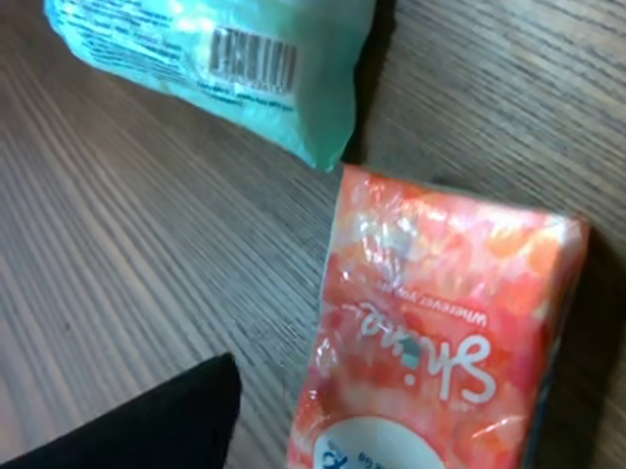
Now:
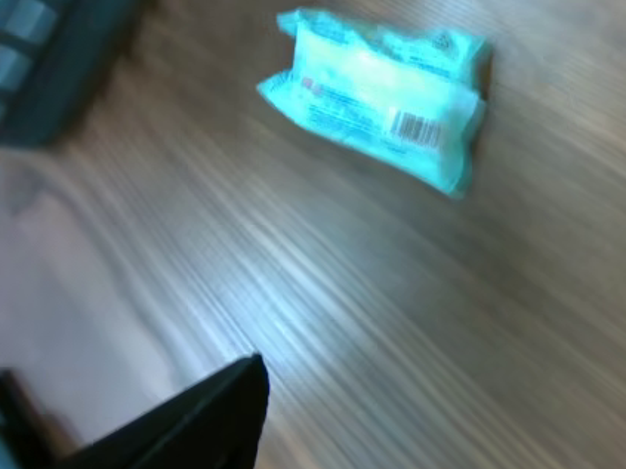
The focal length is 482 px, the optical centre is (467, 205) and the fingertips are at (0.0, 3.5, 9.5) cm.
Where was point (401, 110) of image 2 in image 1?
[222, 25]
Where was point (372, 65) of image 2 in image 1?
out of view
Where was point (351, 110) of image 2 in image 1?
[145, 31]
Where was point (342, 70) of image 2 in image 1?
out of view
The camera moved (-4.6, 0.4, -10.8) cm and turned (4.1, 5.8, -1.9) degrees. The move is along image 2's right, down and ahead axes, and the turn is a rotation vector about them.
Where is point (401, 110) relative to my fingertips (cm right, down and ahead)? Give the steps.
Match in image 1: (222, 25)
Lens distortion: small
Corrected for the turn = (222, 25) rotated by (-4.1, -5.8, 1.9) degrees = (170, 45)
Parallax in x = 170 − 401 = -231 px
Pixels from centre = 170 − 467 = -297 px
Depth = (focal length × move right − pixels from centre × move ahead) ÷ parallax = (482 × (-4.6) − (-297) × (-10.8)) ÷ (-231) = (-2217.2 − 3207.6) ÷ (-231) = -5424.8 ÷ (-231) = 23.5 cm
Right of the camera = (x − centre x) × depth ÷ focal length = (401 − 467) × 23.5 ÷ 482 = -3.2 cm
Down from the camera = (y − centre y) × depth ÷ focal length = (110 − 205) × 23.5 ÷ 482 = -4.6 cm
Offset = (right, down, depth) − fingertips = (-3.2, -4.6, 23.5) − (0.0, 3.5, 9.5) = (-3.2, -8.1, 14.0) cm
Between the fingers? no
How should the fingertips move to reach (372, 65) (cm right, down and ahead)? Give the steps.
Match in image 1: out of view, so can't triangulate
Depth by eye ≈ 23.5 cm
Right of the camera = (x − centre x) × depth ÷ focal length = (372 − 467) × 23.5 ÷ 482 = -4.6 cm
Down from the camera = (y − centre y) × depth ÷ focal length = (65 − 205) × 23.5 ÷ 482 = -6.8 cm
Offset = (right, down, depth) − fingertips = (-4.6, -6.8, 23.5) − (0.0, 3.5, 9.5) = (-4.6, -10.3, 14.0) cm
Between the fingers? no
